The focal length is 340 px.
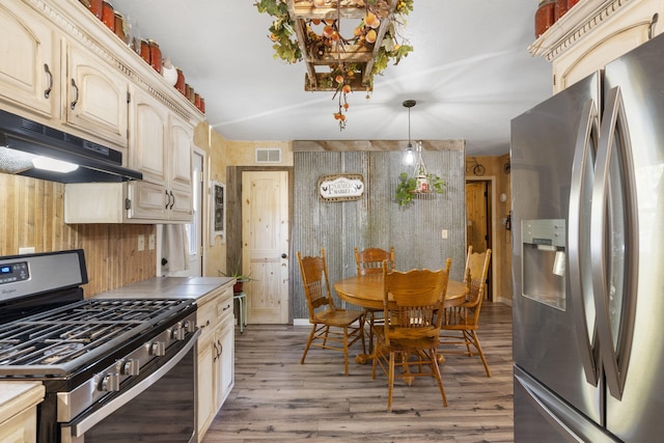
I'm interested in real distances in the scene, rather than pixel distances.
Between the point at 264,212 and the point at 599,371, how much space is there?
406 cm

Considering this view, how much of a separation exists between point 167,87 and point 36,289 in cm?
133

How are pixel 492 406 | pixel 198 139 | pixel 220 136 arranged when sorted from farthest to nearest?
1. pixel 220 136
2. pixel 198 139
3. pixel 492 406

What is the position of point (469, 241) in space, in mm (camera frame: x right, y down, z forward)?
(2595, 372, 6332)

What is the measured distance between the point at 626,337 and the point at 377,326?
7.07ft

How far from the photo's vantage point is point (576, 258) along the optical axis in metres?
0.96

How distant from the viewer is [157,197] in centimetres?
204

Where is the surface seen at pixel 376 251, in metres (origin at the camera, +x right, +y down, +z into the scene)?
(0.53, 0.36, 4.00)

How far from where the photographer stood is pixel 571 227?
992mm

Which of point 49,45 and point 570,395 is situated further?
point 49,45

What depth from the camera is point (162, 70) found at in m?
2.10

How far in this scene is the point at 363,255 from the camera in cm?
399

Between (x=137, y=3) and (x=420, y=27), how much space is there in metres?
1.61

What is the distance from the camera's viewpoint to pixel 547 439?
1159 mm

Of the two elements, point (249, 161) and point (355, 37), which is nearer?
point (355, 37)

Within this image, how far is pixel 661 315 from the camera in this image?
0.78 m

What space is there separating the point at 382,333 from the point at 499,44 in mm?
2246

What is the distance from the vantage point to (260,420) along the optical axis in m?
2.28

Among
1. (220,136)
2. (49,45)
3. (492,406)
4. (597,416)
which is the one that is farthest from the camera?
(220,136)

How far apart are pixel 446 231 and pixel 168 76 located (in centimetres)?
370

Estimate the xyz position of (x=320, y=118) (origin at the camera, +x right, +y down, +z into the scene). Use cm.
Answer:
(-13, -113, 368)

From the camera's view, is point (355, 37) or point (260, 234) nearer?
point (355, 37)

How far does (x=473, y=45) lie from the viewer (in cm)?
223
